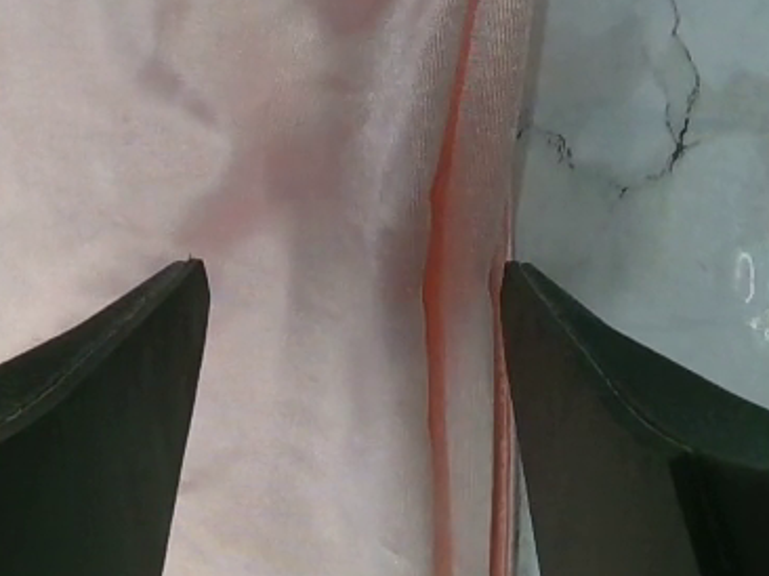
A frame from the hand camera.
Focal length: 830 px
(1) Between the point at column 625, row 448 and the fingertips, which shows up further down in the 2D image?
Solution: The point at column 625, row 448.
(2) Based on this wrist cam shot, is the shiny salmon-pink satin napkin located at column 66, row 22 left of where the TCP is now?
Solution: Yes.
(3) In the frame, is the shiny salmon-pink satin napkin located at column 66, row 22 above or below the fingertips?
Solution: Above.
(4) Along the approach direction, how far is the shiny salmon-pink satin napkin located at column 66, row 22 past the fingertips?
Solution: 64 mm.
